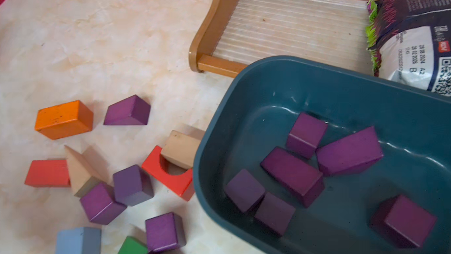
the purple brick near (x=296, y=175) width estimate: 30 millimetres
